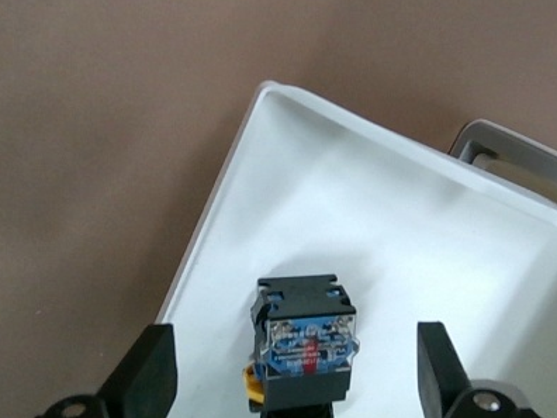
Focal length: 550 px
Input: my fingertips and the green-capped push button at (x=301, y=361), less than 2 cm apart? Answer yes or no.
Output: No
